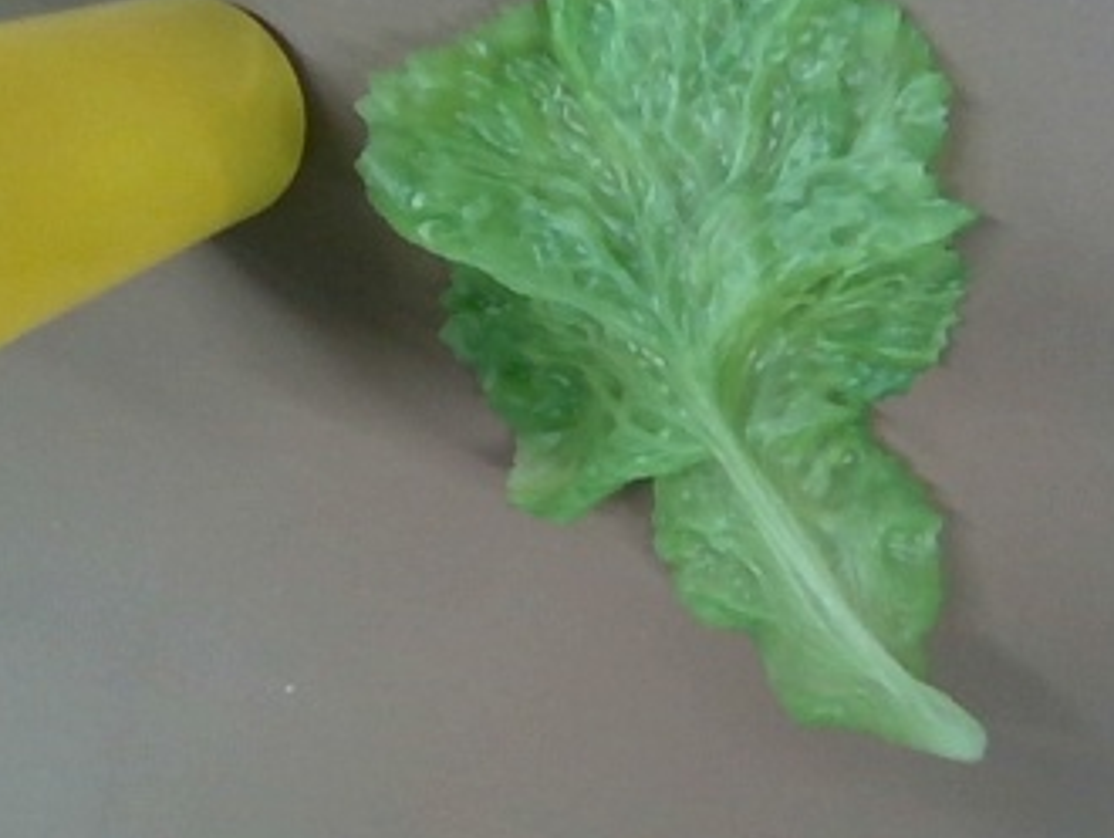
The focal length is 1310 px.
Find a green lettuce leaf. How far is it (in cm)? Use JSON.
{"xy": [670, 177], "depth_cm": 24.8}
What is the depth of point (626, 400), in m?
0.269
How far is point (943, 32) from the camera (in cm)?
24.3
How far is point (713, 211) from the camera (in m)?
0.247
